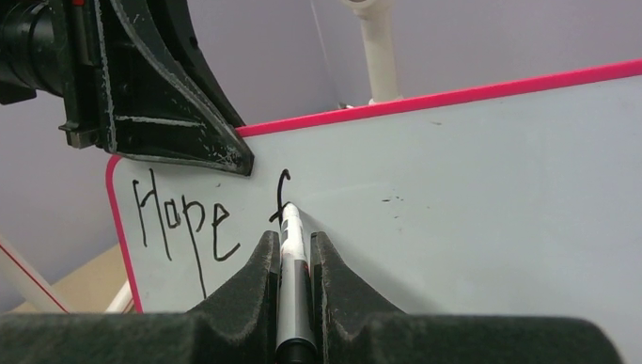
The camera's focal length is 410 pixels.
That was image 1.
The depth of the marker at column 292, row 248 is fifteen centimetres.
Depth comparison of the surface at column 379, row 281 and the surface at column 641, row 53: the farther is the surface at column 641, row 53.
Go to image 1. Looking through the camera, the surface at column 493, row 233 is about nineteen centimetres away.
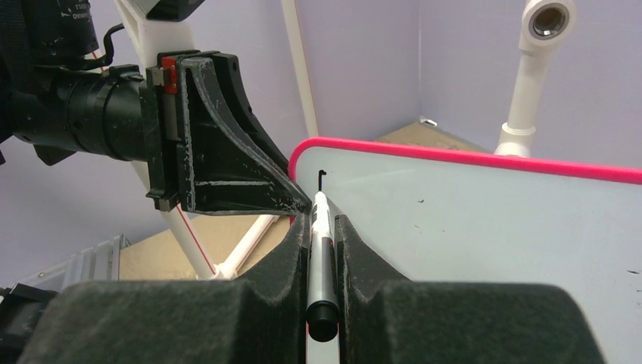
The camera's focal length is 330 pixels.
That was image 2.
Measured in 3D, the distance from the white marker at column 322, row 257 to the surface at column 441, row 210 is ten centimetres.
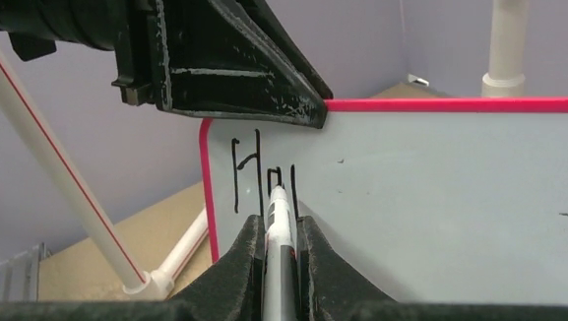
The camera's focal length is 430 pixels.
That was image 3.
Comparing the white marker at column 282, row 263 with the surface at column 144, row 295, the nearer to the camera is the white marker at column 282, row 263.
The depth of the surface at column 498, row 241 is seventeen centimetres.
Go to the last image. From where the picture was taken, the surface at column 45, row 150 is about thirty-seven centimetres away.
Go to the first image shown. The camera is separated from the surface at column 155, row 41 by twenty-one centimetres.
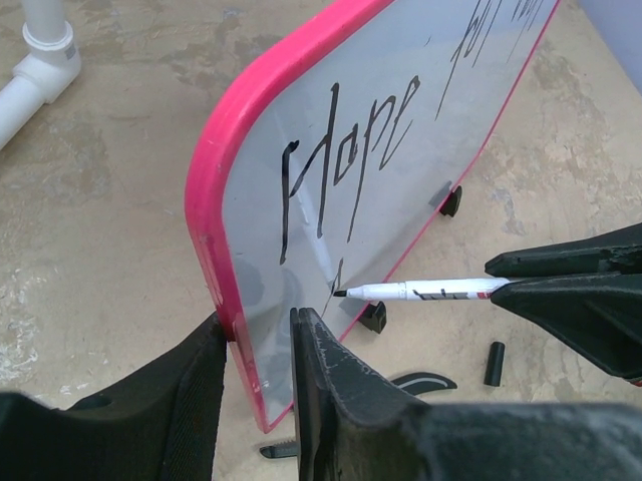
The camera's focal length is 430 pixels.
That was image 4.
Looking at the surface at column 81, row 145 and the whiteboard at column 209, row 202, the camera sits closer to the whiteboard at column 209, row 202.
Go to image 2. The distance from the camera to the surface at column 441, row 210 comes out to nineteen centimetres.
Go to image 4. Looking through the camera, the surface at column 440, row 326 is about forty centimetres away.
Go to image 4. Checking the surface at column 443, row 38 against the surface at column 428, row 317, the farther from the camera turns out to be the surface at column 428, row 317.
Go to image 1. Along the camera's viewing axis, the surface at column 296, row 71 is eighty-two centimetres out.
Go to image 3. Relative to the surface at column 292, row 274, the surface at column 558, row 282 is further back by five centimetres.
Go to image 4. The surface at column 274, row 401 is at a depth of twenty-three centimetres.
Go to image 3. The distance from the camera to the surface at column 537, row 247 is seventeen centimetres.
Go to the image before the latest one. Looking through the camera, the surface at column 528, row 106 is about sixteen centimetres away.
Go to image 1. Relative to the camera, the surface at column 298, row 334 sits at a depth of nine centimetres.
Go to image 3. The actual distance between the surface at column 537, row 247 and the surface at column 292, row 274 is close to eleven centimetres.
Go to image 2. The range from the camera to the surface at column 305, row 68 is sixty-three centimetres.
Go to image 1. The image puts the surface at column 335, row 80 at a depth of eighty-seven centimetres.
